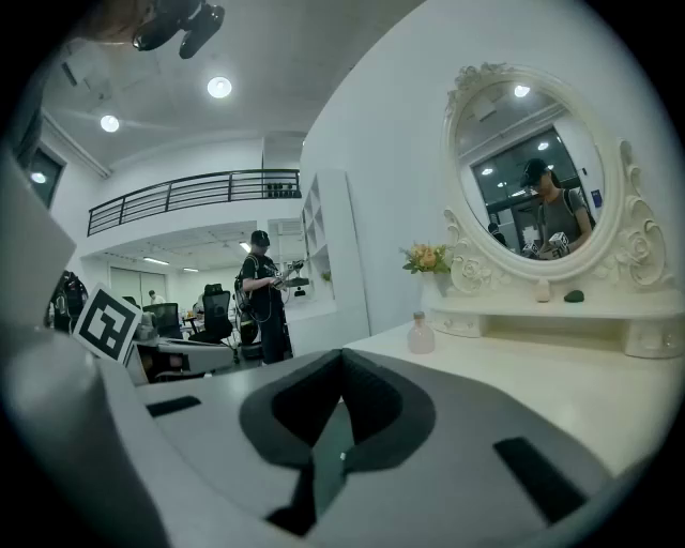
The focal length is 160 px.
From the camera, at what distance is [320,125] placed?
5.386ft

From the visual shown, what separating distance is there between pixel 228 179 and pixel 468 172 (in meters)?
4.461

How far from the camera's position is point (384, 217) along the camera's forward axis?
0.881 meters

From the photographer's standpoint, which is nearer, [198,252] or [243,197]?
[243,197]

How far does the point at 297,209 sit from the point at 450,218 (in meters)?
3.276

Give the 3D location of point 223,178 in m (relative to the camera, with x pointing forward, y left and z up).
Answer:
(2.963, 2.823, 2.243)

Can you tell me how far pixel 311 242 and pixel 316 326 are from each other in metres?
1.045

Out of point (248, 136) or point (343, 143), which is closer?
point (343, 143)

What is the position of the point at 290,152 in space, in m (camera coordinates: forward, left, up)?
(3.590, 1.395, 3.206)

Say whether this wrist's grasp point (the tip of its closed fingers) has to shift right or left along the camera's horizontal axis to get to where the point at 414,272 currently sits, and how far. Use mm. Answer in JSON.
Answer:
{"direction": "right", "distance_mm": 274}

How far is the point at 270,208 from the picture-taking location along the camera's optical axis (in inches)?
120.73

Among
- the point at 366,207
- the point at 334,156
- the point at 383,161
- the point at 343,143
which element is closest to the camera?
the point at 383,161

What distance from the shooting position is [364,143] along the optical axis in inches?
36.32

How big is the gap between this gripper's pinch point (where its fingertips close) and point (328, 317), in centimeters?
102.0

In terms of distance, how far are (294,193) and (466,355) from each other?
3947 mm

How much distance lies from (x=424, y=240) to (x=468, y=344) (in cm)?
45.9

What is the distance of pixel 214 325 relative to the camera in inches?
83.58

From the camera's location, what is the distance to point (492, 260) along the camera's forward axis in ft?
1.205

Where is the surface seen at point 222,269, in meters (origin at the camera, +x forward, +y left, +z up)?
(3.927, 3.402, 0.122)

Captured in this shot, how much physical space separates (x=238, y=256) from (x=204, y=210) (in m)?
1.663

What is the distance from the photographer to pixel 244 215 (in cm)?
292.6

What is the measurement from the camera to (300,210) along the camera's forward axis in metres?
3.245

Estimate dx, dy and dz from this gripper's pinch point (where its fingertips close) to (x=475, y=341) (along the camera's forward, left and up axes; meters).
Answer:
(0.227, -0.351, -0.125)

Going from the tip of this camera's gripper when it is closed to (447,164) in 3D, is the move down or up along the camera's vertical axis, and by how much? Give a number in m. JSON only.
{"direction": "up", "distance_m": 0.430}

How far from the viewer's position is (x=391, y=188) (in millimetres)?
789

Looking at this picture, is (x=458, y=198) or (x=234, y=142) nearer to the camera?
(x=458, y=198)

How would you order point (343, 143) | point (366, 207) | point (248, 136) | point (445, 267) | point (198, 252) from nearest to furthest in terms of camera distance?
point (445, 267)
point (366, 207)
point (343, 143)
point (248, 136)
point (198, 252)
